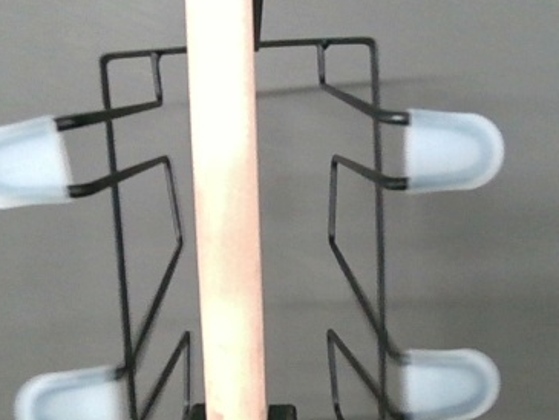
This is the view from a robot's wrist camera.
**camera to point [374, 281] distance pls**
41.7 cm

**Judge whether point [175, 9] lies more than 27 cm away from the camera. Yes or no?**
yes

**how far between point [374, 281] and the black cup holder located at [382, 235]**
3.4 cm

**Please report the distance between the lens and the black cup holder located at [382, 235].**
41.1 cm

